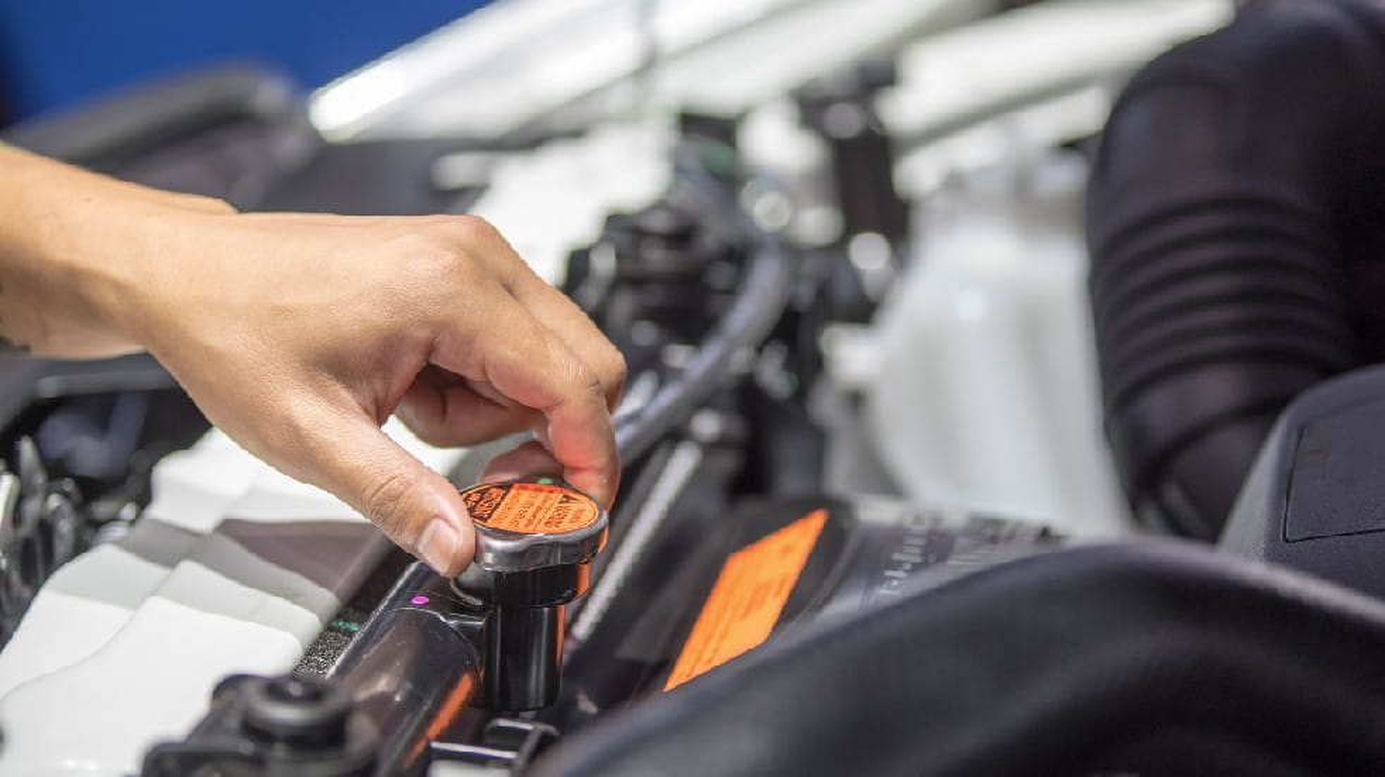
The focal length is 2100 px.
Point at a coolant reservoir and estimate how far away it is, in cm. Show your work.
Pixel: (997, 357)
Endpoints: (989, 174), (1006, 512)
Span in the image = √((1006 - 989)² + (512 - 174)²) = 338 px
Real span ≈ 19.1 cm
Depth = focal length × real span / span in the image = 2100 × 19.1 / 338 = 118.7 cm
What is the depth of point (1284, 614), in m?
0.591
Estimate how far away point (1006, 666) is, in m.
0.567
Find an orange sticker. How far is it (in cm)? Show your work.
Pixel: (748, 598)
Endpoints: (666, 690), (820, 509)
Span in the image = √((820 - 666)² + (690 - 509)²) = 238 px
Real span ≈ 9.0 cm
Depth = focal length × real span / span in the image = 2100 × 9.0 / 238 = 79.4 cm
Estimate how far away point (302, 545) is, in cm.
75.5
